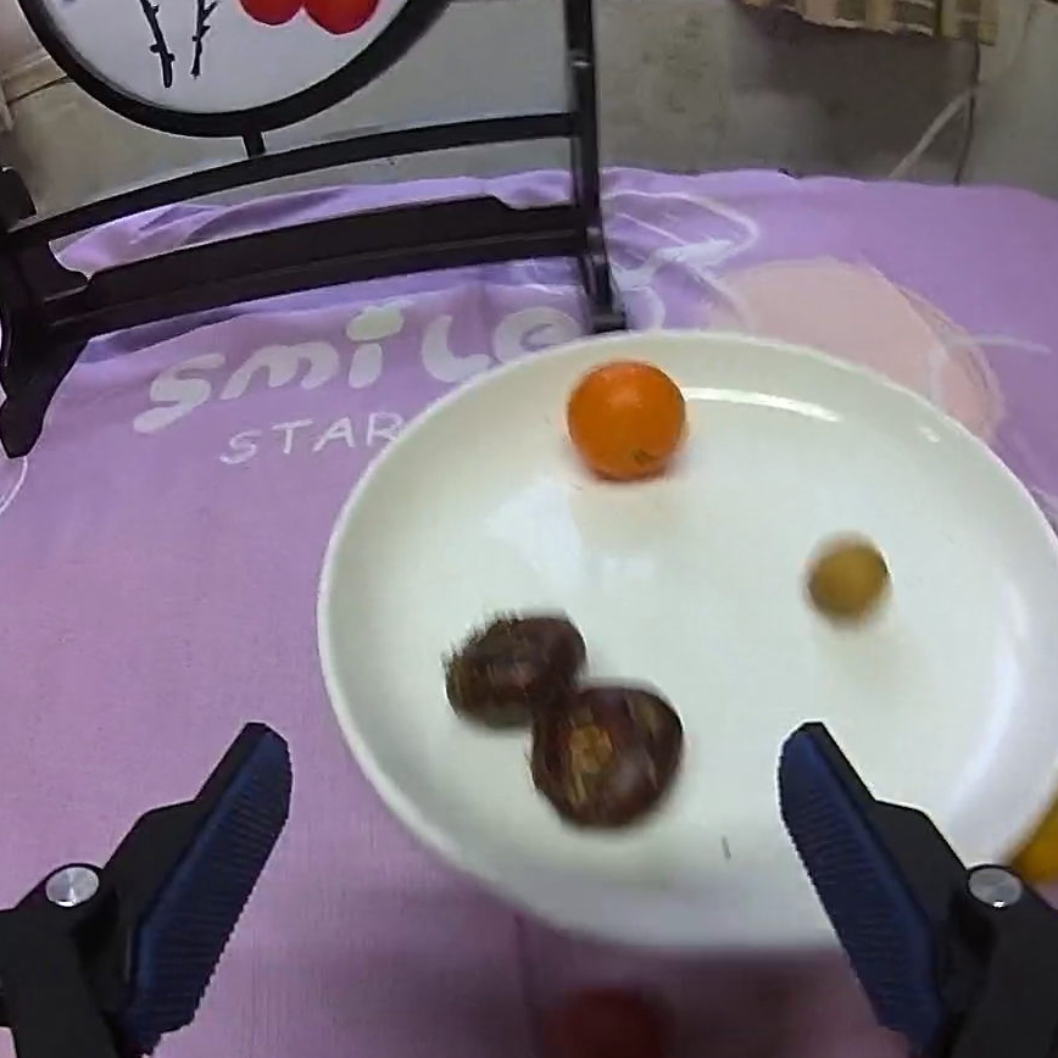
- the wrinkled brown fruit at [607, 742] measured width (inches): 1.6
